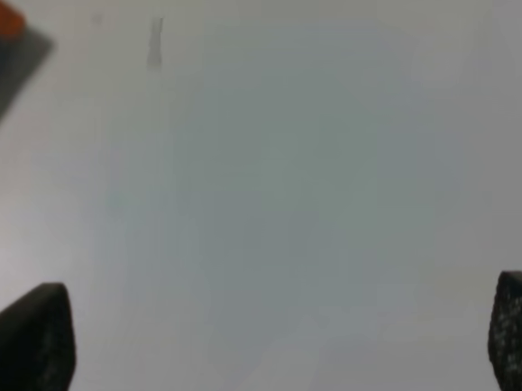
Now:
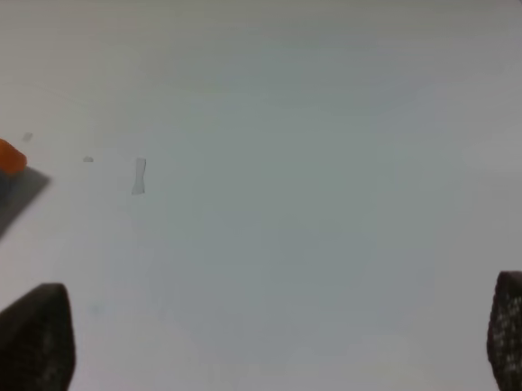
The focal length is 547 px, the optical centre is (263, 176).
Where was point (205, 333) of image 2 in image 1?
[233, 229]
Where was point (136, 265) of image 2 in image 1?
[156, 150]
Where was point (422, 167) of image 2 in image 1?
[497, 35]
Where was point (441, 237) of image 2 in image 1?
[510, 126]
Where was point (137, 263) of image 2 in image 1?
[157, 148]
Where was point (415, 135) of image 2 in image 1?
out of view
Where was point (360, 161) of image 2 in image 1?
[420, 26]
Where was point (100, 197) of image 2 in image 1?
[112, 67]
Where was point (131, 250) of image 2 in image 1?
[150, 133]
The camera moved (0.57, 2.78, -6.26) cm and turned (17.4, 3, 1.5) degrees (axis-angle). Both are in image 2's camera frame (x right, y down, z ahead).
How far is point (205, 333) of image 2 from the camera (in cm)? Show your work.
In image 1: (233, 229)
Lens distortion: small
Corrected for the turn = (233, 229) rotated by (-17.4, -3, -1.5) degrees = (204, 409)
Parallax in y = 409 − 333 = 76 px
Pixels from centre = 409 − 176 = 233 px
Depth = (focal length × move down − pixels from centre × move ahead) ÷ parallax = (547 × 2.78 − 233 × (-6.26)) ÷ 76 = (1520.66 − (-1458.58)) ÷ 76 = 2979.24 ÷ 76 = 39.2 cm
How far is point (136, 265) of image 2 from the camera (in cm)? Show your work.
In image 1: (156, 150)
Lens distortion: small
Corrected for the turn = (156, 150) rotated by (-17.4, -3, -1.5) degrees = (123, 323)
Parallax in y = 323 − 265 = 58 px
Pixels from centre = 323 − 176 = 147 px
Depth = (focal length × move down − pixels from centre × move ahead) ÷ parallax = (547 × 2.78 − 147 × (-6.26)) ÷ 58 = (1520.66 − (-920.22)) ÷ 58 = 2440.88 ÷ 58 = 42.1 cm
